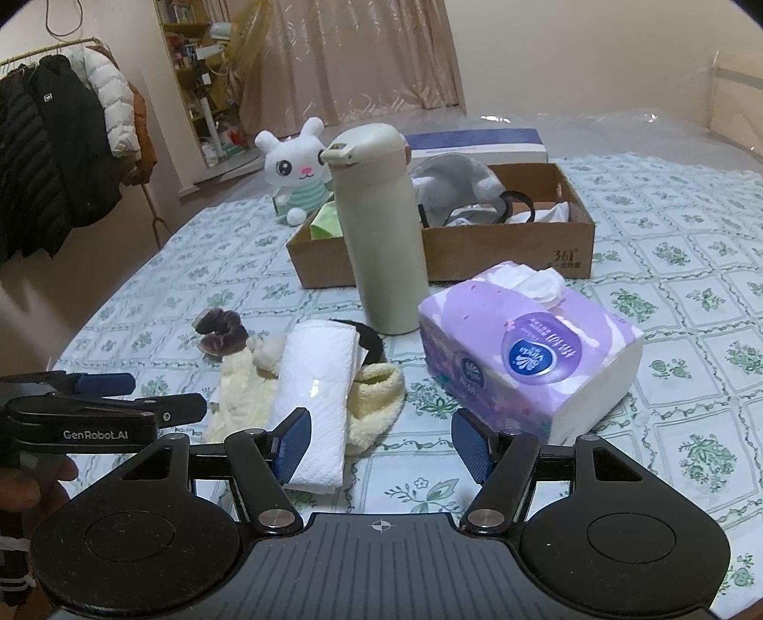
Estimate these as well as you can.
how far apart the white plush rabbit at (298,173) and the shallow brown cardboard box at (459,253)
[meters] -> approx 0.371 meters
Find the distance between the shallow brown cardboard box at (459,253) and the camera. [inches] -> The depth is 13.7 inches.
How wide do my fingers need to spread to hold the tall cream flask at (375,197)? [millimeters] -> Somewhere near 64 millimeters.
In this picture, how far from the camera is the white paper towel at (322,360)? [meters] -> The white paper towel at (322,360) sits about 0.238 meters away.
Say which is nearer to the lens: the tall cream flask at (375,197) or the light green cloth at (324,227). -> Going with the tall cream flask.
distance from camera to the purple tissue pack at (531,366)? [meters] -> Maybe 0.177 meters.
